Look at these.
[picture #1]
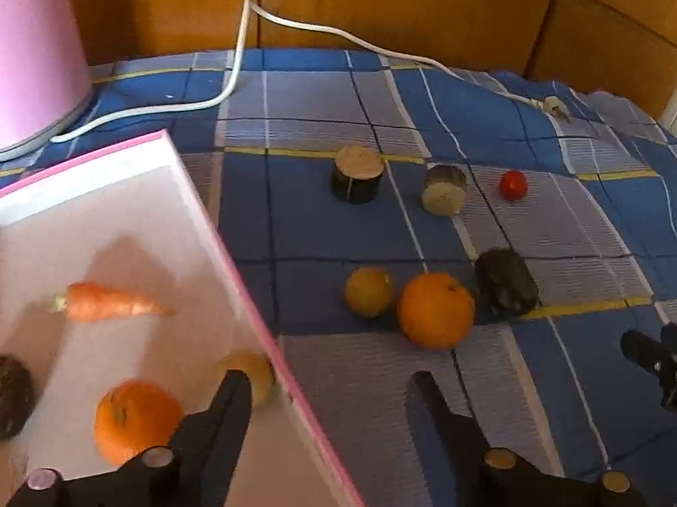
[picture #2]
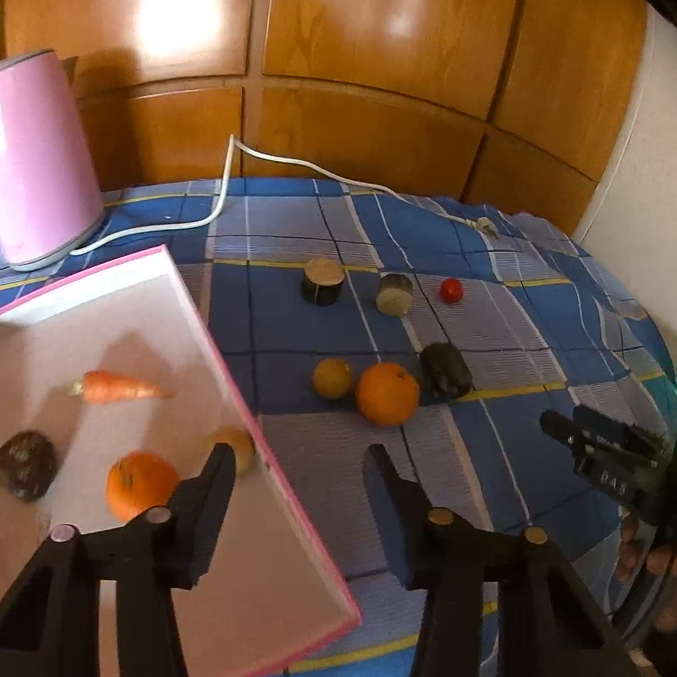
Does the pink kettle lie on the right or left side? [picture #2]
left
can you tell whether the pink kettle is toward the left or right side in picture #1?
left
